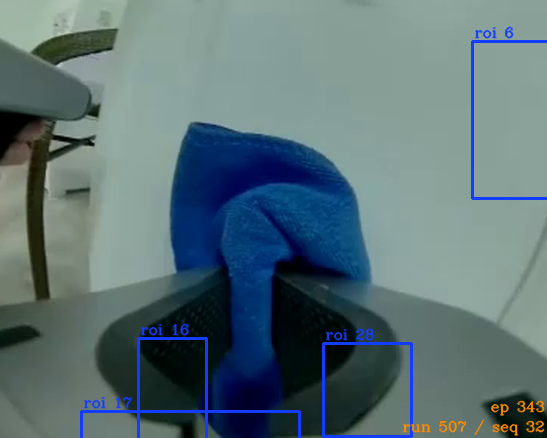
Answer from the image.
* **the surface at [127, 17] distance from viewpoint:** 113 mm
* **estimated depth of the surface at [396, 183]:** 93 mm
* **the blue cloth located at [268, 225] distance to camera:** 100 mm
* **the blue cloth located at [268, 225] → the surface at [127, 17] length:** 194 mm
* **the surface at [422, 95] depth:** 78 mm
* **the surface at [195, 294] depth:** 82 mm
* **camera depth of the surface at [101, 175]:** 161 mm
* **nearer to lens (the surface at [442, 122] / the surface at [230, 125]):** the surface at [442, 122]
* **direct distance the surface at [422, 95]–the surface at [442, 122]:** 14 mm
